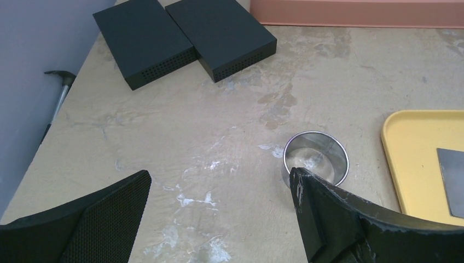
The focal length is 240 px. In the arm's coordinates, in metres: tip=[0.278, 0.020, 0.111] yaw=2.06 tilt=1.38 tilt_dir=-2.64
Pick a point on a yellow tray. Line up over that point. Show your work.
Yellow tray: at (419, 131)
Going straight down, the gripper lands at: (234, 209)
Error right in the image ≈ 0.210 m
Error up in the image ≈ 0.081 m
Image right, in the arm's axes = (cos(yaw), sin(yaw)) = (cos(2.06), sin(2.06)) = (-0.470, 0.883)
Image up, in the arm's axes = (-sin(yaw), cos(yaw)) = (-0.883, -0.470)
Move = error right * image right + error up * image up = 0.210 * (-0.470, 0.883) + 0.081 * (-0.883, -0.470) = (-0.170, 0.147) m
New position = tip + move = (0.278, 0.020) + (-0.170, 0.147) = (0.108, 0.167) m
Length of the move = sqrt((-0.170)^2 + 0.147^2) = 0.225 m
Lined up before moving (within 0.02 m)? 0.225 >= 0.02, so no
